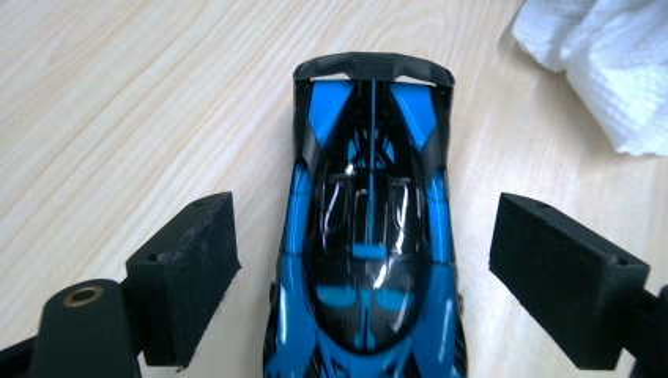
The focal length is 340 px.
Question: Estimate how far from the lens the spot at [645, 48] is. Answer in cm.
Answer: 15.2 centimeters.

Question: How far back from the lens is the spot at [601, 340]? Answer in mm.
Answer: 66 millimeters.

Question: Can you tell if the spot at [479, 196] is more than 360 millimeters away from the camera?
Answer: No.

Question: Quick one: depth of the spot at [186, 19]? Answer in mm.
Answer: 206 millimeters.

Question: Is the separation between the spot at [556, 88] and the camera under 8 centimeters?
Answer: No.

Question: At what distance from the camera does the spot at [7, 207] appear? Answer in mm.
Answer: 159 millimeters.

